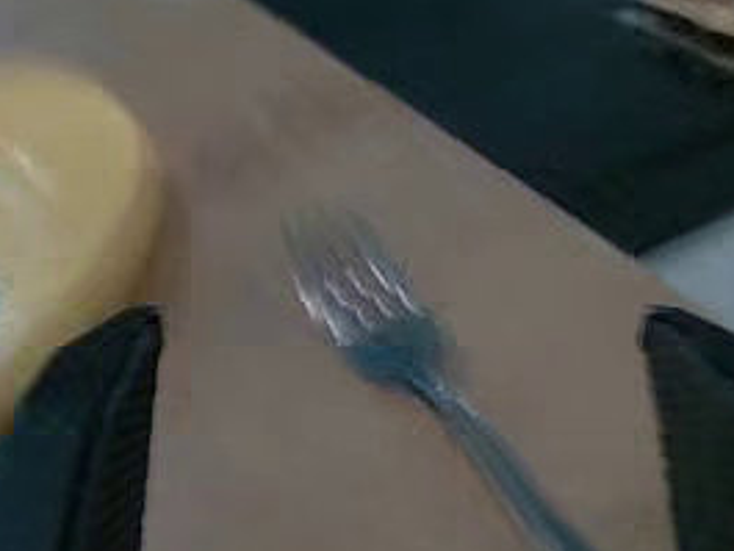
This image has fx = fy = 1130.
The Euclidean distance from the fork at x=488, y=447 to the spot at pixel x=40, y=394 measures 13.1 cm.
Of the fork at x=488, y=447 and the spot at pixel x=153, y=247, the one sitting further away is the spot at pixel x=153, y=247.
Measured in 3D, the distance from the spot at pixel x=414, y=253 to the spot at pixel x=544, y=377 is 5.3 cm.
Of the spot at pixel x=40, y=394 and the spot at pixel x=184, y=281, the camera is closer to the spot at pixel x=40, y=394.
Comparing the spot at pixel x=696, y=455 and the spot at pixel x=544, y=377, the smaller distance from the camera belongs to the spot at pixel x=696, y=455.
